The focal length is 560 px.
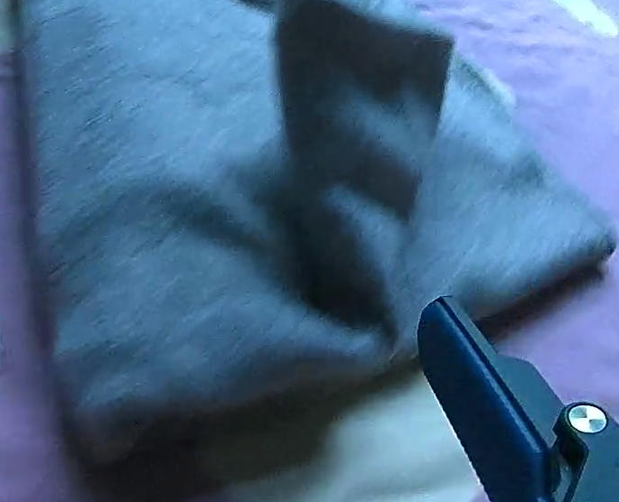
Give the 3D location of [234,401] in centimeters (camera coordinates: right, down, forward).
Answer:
(-1.7, 3.8, 13.5)

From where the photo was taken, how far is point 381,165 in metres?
0.16

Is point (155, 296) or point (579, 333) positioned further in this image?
point (579, 333)

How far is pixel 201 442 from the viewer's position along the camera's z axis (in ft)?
0.52

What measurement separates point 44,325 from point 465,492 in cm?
14.7

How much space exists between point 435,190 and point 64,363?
159mm

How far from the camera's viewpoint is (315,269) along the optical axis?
0.522 feet

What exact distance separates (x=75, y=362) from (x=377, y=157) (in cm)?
9.9

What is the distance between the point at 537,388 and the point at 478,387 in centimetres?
1.1

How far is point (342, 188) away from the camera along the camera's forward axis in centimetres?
15.5

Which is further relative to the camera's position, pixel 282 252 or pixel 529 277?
pixel 529 277

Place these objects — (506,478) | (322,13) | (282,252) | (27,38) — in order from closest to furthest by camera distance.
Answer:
(506,478) < (322,13) < (282,252) < (27,38)

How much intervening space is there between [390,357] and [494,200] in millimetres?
112

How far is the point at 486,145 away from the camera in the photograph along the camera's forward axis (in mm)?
256

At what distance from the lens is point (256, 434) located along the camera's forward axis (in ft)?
0.53

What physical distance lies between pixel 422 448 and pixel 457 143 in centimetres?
13.9

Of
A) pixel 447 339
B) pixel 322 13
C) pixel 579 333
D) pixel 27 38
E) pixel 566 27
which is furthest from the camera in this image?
pixel 566 27

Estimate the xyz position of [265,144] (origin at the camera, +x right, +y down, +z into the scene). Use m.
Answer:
(-0.014, -0.033, 0.171)

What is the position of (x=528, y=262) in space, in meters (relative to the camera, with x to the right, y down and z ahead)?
(0.091, 0.008, 0.221)

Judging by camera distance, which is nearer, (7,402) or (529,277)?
(7,402)

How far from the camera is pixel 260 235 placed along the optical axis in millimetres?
157

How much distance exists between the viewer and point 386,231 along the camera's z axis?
0.16 meters

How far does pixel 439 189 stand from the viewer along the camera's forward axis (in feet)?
0.75
